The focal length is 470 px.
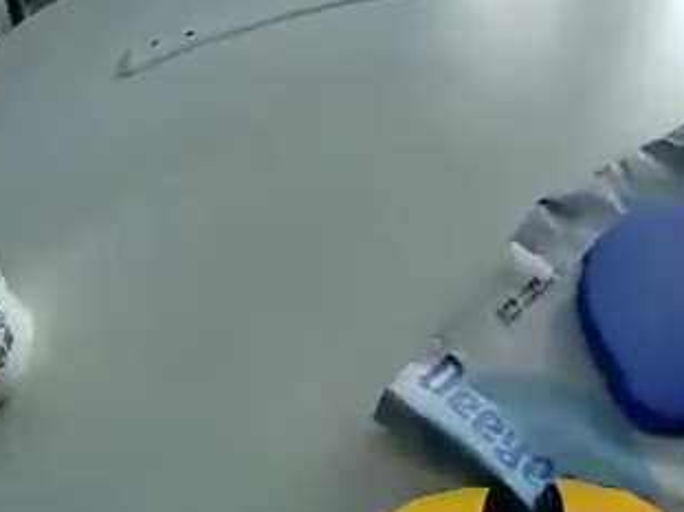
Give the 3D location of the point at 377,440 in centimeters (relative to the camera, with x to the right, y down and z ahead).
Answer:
(0.8, 5.5, 13.3)

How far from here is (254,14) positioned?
357 mm

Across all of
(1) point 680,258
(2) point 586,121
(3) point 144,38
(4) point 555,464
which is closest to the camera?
(4) point 555,464

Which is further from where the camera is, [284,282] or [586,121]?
[586,121]

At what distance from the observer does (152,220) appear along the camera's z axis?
0.211m

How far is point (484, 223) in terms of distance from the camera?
179 millimetres

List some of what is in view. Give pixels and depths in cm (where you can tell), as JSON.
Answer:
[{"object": "white round table", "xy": [265, 190], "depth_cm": 21.0}, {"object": "clear printed bag", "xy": [517, 409]}, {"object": "grey strip", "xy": [287, 18], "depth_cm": 33.9}]

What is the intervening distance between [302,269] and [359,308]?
29 millimetres

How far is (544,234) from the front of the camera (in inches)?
6.22

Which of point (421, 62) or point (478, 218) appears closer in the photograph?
point (478, 218)

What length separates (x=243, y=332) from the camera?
16.5cm

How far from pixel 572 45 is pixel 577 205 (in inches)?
7.17

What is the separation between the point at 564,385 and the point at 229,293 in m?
0.125

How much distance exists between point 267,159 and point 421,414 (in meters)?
0.150

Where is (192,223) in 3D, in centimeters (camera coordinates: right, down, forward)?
(-6.9, -1.5, 20.5)

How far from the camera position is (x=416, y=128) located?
0.223m

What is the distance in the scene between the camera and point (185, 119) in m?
0.262

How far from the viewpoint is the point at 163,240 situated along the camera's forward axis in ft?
0.661
